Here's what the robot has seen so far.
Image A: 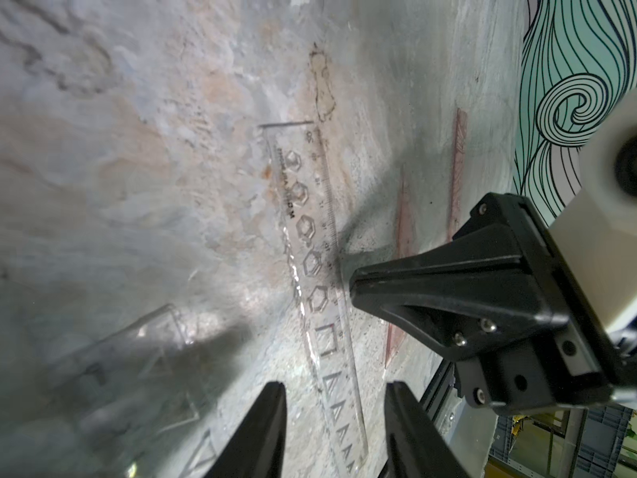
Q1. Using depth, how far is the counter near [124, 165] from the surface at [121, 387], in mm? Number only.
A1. 57

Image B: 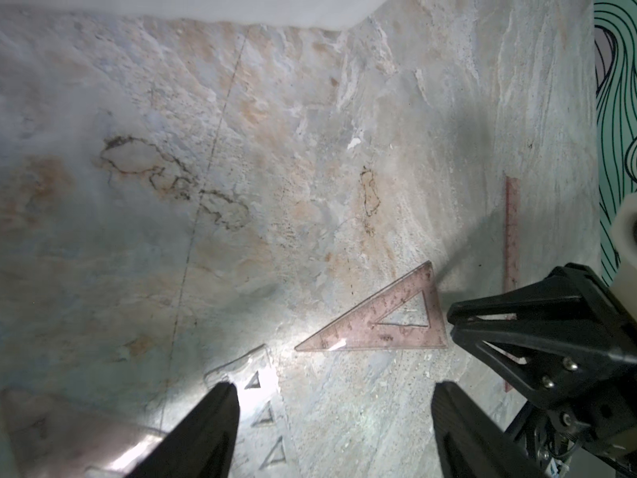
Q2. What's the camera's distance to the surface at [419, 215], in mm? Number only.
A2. 193

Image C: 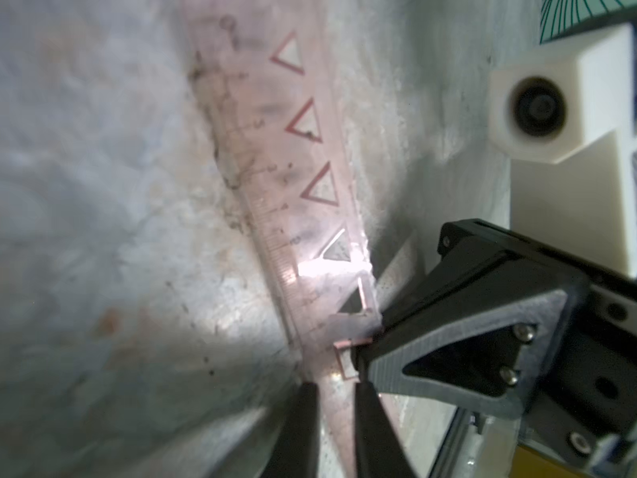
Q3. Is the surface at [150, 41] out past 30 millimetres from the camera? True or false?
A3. True

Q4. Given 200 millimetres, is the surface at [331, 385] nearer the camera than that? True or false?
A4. True

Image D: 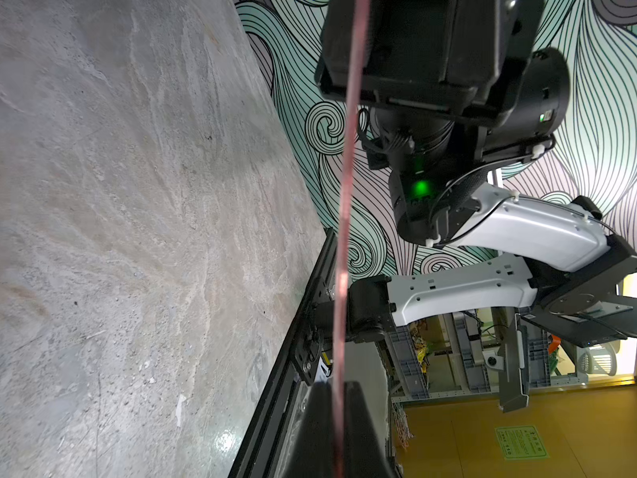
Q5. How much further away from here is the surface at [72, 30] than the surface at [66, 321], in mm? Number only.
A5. 54

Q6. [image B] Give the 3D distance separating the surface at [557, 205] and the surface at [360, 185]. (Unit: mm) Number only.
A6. 337

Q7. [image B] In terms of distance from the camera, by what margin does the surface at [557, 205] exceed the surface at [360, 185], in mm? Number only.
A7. 170

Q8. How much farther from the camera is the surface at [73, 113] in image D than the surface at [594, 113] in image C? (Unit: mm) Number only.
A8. 141

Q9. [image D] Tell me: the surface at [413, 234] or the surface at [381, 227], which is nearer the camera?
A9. surface at [413, 234]

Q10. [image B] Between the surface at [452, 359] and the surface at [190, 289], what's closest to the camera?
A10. surface at [190, 289]

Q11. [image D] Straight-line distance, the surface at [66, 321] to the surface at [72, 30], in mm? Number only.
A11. 217

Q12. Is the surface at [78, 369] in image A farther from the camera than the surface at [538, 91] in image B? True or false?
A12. False

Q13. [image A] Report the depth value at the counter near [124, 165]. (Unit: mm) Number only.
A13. 74

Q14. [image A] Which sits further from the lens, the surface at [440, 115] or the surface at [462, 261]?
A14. surface at [440, 115]

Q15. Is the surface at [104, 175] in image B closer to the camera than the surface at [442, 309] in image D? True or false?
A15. True

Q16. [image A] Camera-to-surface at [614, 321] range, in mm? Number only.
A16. 107

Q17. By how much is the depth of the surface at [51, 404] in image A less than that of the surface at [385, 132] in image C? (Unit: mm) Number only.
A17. 51

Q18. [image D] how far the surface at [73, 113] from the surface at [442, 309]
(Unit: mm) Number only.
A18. 444

